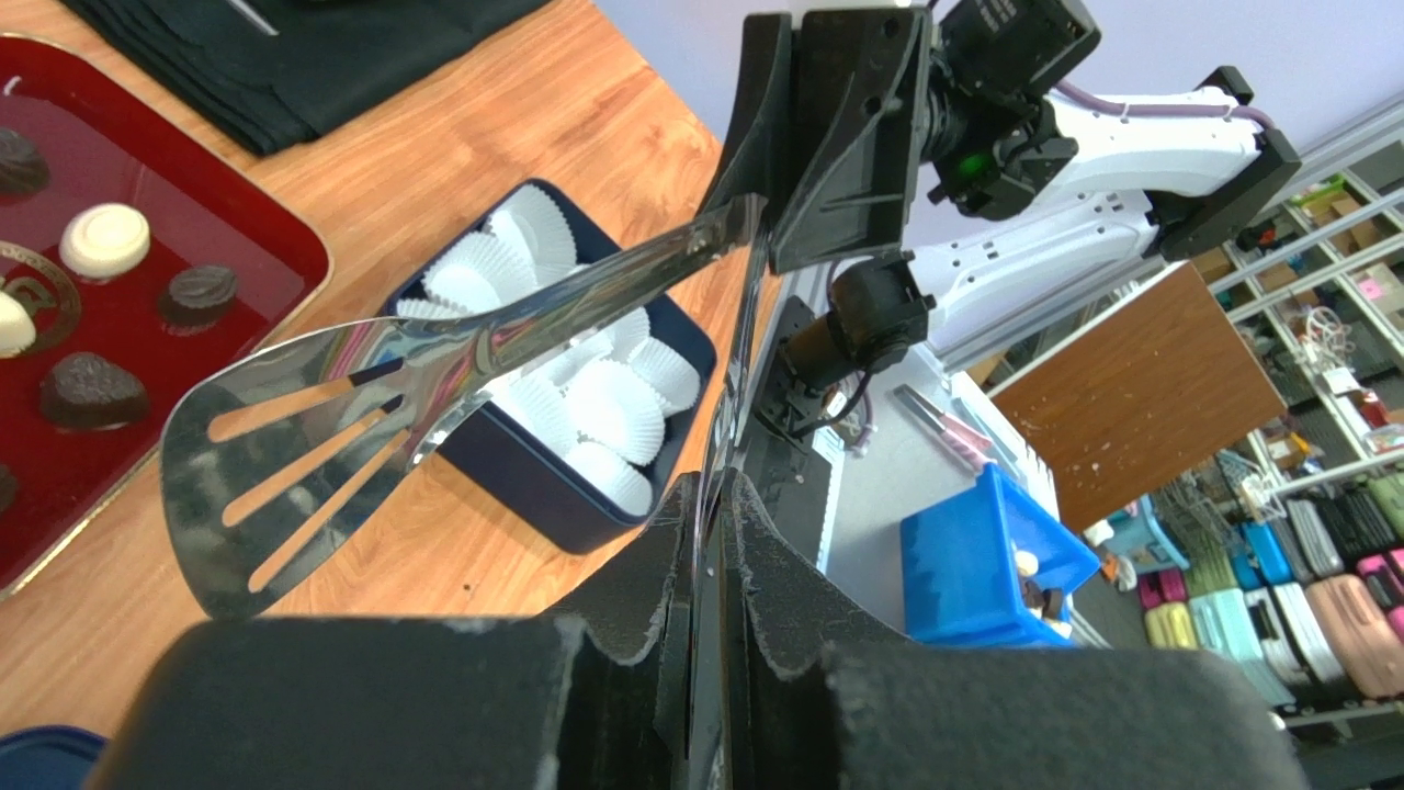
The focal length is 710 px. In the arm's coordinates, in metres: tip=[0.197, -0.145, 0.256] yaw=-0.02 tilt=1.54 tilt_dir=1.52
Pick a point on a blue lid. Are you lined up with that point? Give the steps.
Blue lid: pixel (46, 753)
Where the gripper would land if it went straight down: (320, 714)
Error right in the picture: about -0.082 m
Error up in the picture: about -0.026 m
Picture right, in the arm's axes = (cos(yaw), sin(yaw)) = (cos(-0.02), sin(-0.02)) = (1.000, -0.020)
Picture up, in the arm's axes = (-sin(yaw), cos(yaw)) = (0.020, 1.000)
Move = error right * picture right + error up * picture up = -0.082 * (1.000, -0.020) + (-0.026) * (0.020, 1.000) = (-0.083, -0.024) m
Goal = tip + move = (0.197, -0.145) + (-0.083, -0.024) = (0.114, -0.169) m
Distance to move = sqrt((-0.083)^2 + (-0.024)^2) = 0.086 m
Lined up (within 0.02 m)? 0.086 >= 0.02, so no
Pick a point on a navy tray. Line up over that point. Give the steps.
Navy tray: pixel (489, 448)
Where the gripper would land if it went straight down: (320, 714)
Error right in the picture: about 0.034 m
Error up in the picture: about 0.136 m
Picture right, in the arm's axes = (cos(yaw), sin(yaw)) = (cos(-0.02), sin(-0.02)) = (1.000, -0.020)
Picture up, in the arm's axes = (-sin(yaw), cos(yaw)) = (0.020, 1.000)
Move = error right * picture right + error up * picture up = 0.034 * (1.000, -0.020) + 0.136 * (0.020, 1.000) = (0.037, 0.135) m
Goal = tip + move = (0.197, -0.145) + (0.037, 0.135) = (0.234, -0.010) m
Distance to move = sqrt(0.037^2 + 0.135^2) = 0.140 m
Lined up already (within 0.02 m)? 0.140 >= 0.02, so no
